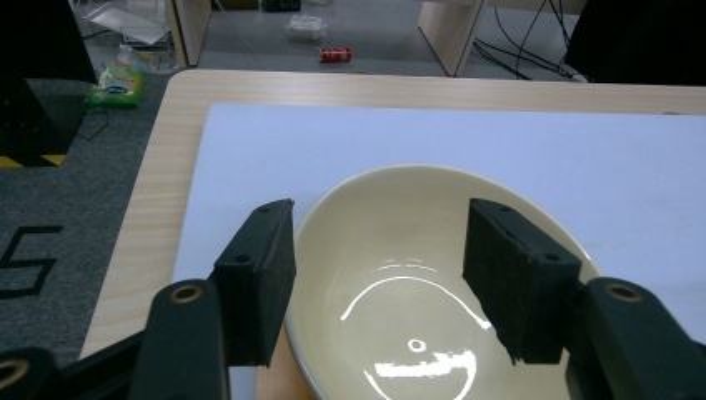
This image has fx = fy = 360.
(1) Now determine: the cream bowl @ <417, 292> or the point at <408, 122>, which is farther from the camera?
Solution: the point at <408, 122>
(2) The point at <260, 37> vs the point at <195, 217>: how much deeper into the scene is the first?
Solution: around 5.1 ft
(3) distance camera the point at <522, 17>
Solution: around 7.1 ft
